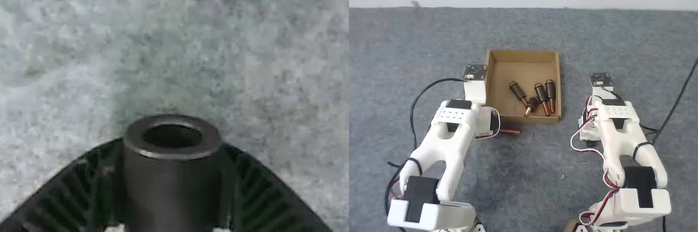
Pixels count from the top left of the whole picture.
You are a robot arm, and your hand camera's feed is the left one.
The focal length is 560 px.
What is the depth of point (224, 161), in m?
0.113
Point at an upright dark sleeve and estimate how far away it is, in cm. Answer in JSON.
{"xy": [171, 222], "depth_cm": 10.7}
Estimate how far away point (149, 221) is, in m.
0.107
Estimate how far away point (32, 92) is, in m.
0.120
